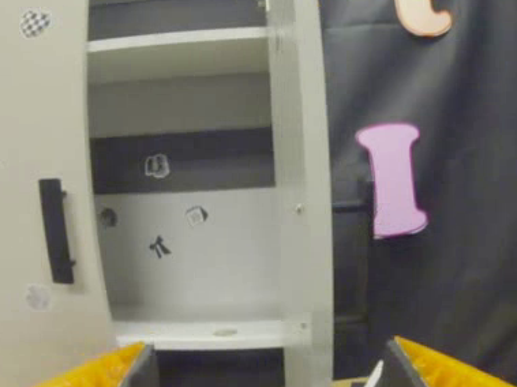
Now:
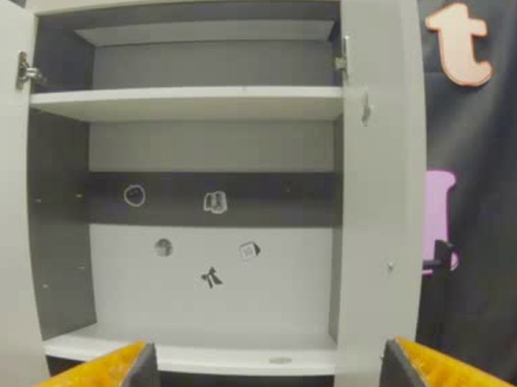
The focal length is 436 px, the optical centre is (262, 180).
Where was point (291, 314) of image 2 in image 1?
[237, 281]
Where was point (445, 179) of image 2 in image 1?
[407, 133]
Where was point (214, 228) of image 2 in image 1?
[158, 193]
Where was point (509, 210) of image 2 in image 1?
[479, 166]
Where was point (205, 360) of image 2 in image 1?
[146, 333]
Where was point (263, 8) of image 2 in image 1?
out of view
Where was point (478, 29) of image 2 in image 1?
out of view
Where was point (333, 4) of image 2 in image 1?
out of view
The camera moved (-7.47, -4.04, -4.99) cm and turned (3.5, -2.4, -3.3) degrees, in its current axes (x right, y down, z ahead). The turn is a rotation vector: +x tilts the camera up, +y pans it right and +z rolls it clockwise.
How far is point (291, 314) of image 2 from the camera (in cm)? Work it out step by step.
In image 1: (237, 281)
Lens distortion: too large to triangulate
Depth by eye: about 91.2 cm
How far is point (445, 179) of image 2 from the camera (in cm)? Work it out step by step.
In image 1: (407, 133)
Lens distortion: too large to triangulate
Depth by eye: about 108.5 cm
